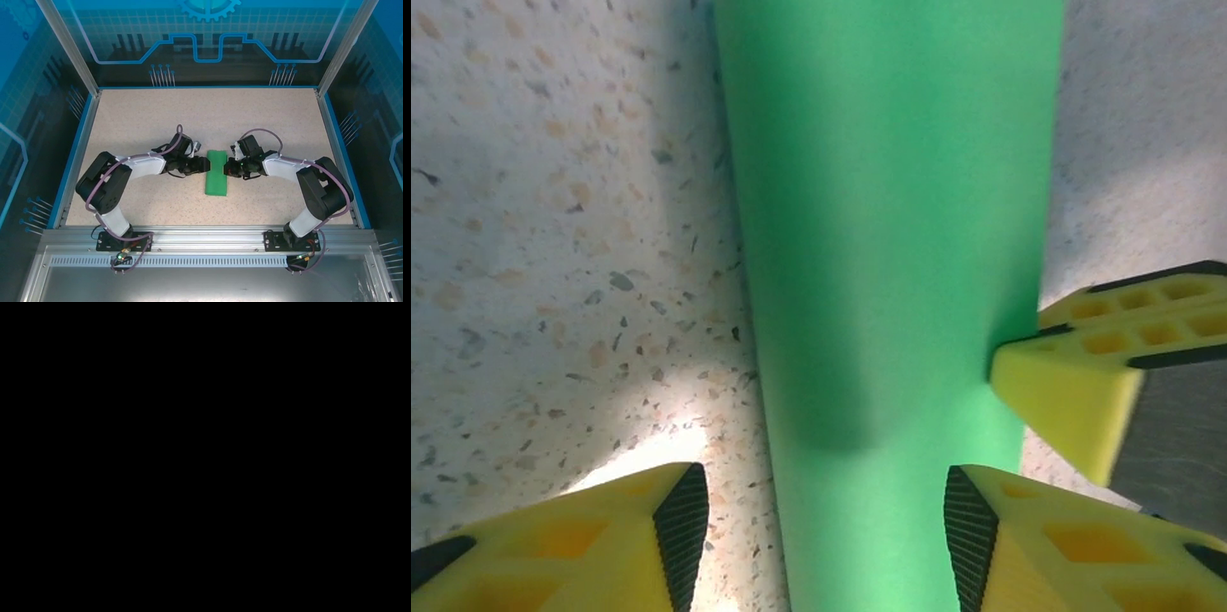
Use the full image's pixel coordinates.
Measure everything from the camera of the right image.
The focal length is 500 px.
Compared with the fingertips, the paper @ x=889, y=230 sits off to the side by 13 millimeters right.
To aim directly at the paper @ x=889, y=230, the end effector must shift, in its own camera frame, up.
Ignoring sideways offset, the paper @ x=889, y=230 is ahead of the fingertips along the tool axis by 34 millimeters.
